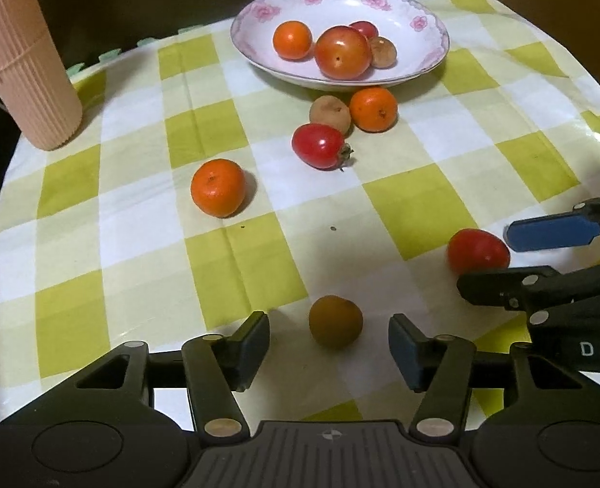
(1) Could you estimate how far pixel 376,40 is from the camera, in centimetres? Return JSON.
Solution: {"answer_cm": 25.3}
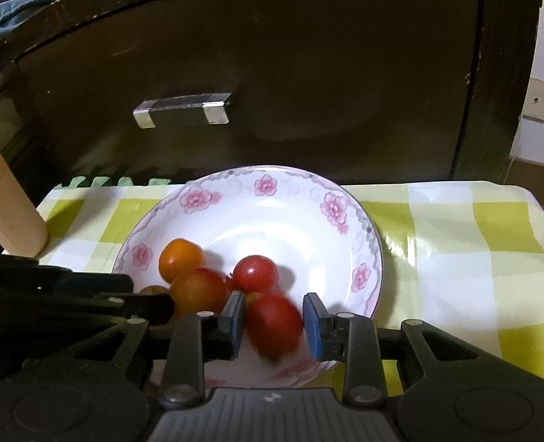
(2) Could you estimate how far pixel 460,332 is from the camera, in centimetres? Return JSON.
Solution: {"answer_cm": 16.7}
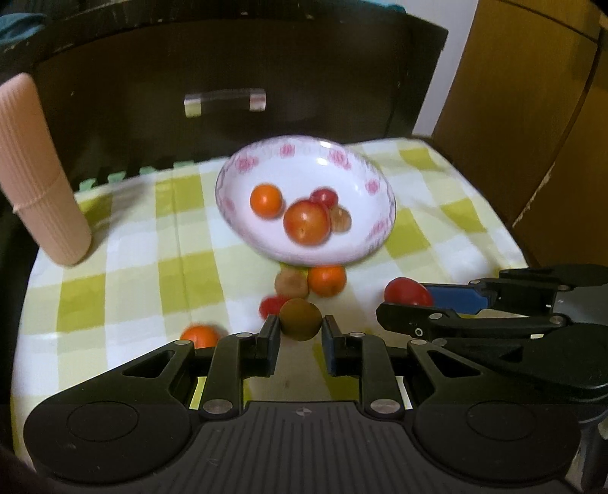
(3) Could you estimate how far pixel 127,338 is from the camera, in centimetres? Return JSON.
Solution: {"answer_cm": 19.8}
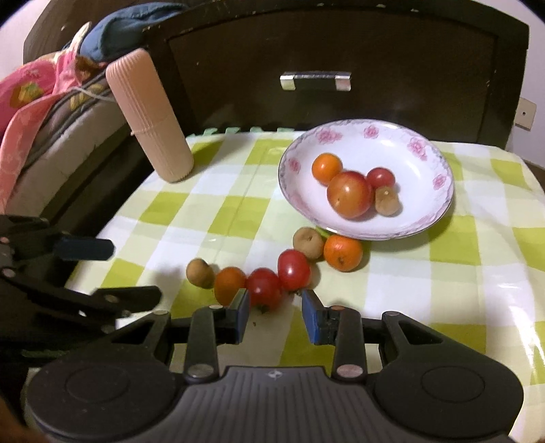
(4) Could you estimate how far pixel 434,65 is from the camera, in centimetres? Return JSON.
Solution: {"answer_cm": 20.4}
